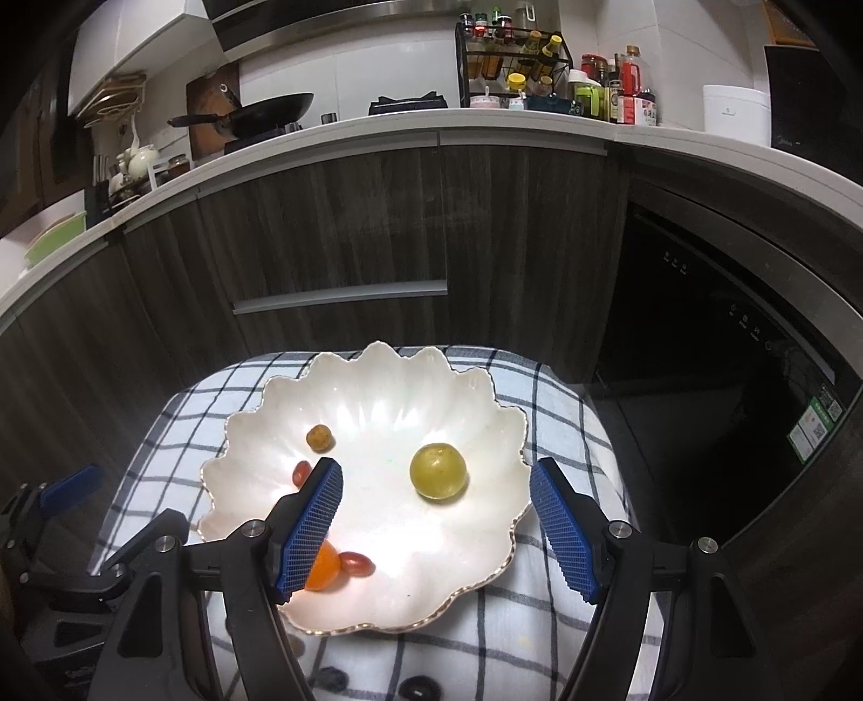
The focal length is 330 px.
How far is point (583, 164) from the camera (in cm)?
55.1
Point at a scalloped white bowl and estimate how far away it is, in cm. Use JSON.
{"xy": [384, 405], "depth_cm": 35.1}
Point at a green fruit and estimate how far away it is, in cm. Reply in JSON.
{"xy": [438, 471], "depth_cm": 25.5}
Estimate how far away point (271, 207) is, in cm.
61.8
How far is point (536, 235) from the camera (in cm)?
66.8
